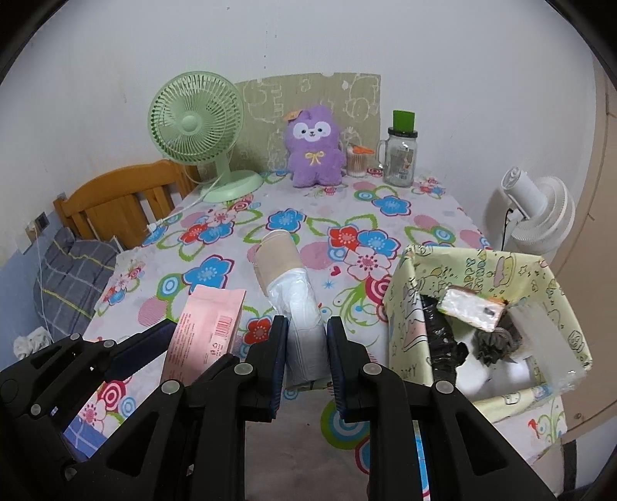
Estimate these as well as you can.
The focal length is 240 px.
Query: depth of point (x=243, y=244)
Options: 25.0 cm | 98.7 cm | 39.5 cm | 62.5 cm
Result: 39.5 cm
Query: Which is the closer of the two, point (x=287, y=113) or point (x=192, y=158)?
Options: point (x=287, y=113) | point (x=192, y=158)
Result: point (x=192, y=158)
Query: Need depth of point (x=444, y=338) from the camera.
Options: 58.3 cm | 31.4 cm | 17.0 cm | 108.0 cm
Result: 17.0 cm
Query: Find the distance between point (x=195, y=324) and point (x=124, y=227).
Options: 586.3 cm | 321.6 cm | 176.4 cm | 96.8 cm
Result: 96.8 cm
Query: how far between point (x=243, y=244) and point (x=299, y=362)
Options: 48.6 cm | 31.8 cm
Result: 31.8 cm
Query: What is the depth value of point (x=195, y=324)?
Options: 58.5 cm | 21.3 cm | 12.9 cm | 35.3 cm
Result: 12.9 cm
